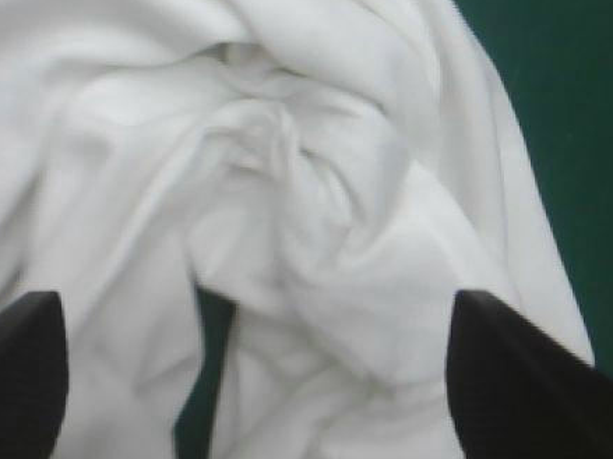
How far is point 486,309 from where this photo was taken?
0.11 metres

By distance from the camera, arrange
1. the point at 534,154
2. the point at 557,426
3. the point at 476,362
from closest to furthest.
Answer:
1. the point at 557,426
2. the point at 476,362
3. the point at 534,154

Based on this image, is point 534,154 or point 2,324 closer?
point 2,324

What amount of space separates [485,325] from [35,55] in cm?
13.3

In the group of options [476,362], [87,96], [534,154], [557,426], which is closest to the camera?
[557,426]

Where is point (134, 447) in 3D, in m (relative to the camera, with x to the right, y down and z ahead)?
(-0.050, 0.063, 0.205)

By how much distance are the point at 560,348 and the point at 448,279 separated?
106 mm

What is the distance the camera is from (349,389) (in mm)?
216

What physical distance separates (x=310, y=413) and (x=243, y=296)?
0.04 metres

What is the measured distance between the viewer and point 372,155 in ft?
0.65

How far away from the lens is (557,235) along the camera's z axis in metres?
0.24

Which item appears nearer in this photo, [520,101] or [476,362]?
[476,362]

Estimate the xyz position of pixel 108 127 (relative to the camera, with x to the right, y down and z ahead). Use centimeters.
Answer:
(-5.3, -2.7, 18.1)

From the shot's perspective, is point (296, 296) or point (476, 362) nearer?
point (476, 362)

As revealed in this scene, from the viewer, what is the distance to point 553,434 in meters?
0.09

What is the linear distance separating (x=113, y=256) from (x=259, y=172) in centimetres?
4.7

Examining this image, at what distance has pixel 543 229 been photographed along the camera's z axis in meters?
0.24

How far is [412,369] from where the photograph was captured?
0.21 meters

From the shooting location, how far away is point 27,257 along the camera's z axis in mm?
188

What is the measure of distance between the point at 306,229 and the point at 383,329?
3.8 centimetres

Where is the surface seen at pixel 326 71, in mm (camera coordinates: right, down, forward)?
(6, -44, 190)

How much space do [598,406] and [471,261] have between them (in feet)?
0.41

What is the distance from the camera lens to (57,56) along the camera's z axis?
0.578 ft
